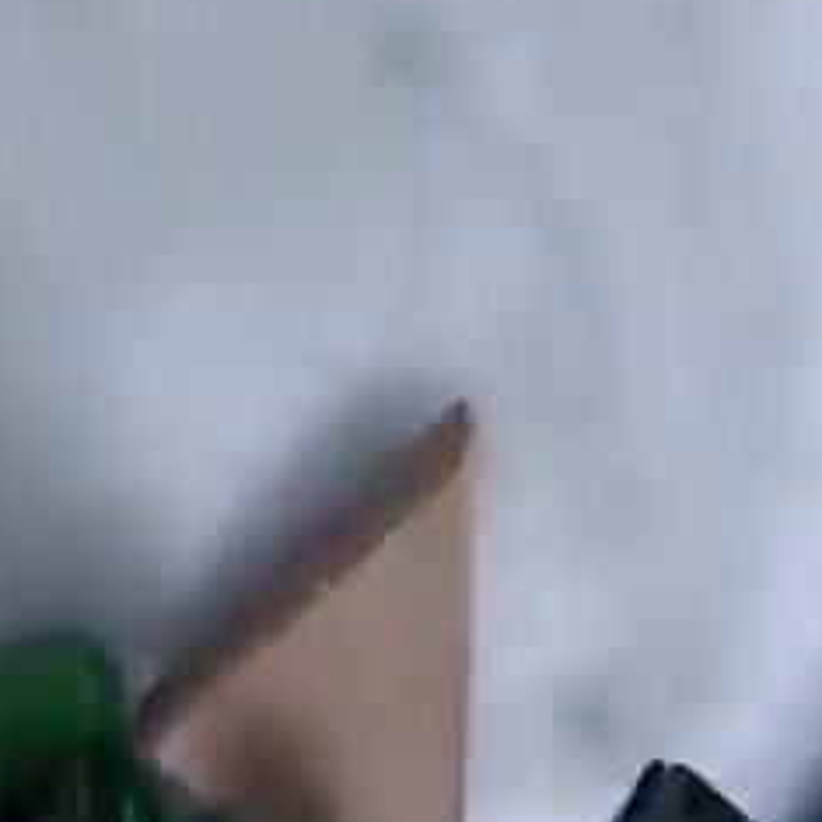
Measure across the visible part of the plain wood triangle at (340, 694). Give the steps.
True size ~ 2.4 cm
Opposite edges: (148, 693), (467, 696)
Size in the image = sqrt((467 - 148)**2 + (696 - 693)**2) = 319 px
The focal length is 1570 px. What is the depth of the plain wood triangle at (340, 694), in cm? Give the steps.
Distance = focal length * true size / size in the image = 1570 * 2.4 / 319 = 11.8 cm
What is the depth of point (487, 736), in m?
0.125
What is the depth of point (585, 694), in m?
0.123
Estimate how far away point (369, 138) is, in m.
0.105
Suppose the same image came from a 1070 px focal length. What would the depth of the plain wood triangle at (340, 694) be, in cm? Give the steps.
Distance = focal length * true size / size in the image = 1070 * 2.4 / 319 = 8.1 cm
